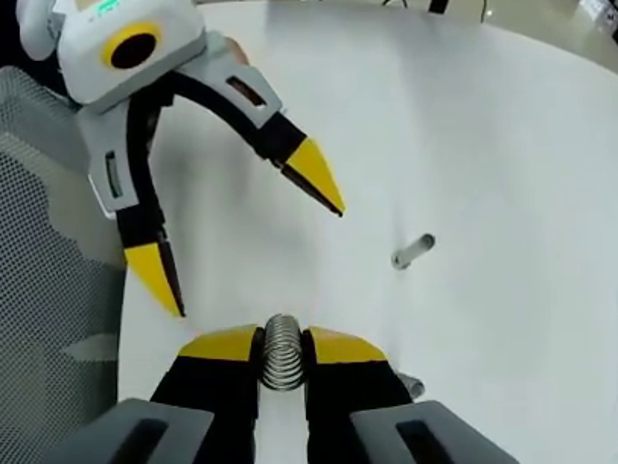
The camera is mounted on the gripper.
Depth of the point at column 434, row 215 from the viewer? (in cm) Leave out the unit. 28.6
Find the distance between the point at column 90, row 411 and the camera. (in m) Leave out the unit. 0.223
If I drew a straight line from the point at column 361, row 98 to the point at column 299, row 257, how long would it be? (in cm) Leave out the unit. 18.6
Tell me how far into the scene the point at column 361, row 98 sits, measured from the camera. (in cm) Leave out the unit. 32.4
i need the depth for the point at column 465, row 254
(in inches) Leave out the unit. 10.9
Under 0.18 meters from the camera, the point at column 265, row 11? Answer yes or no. No.
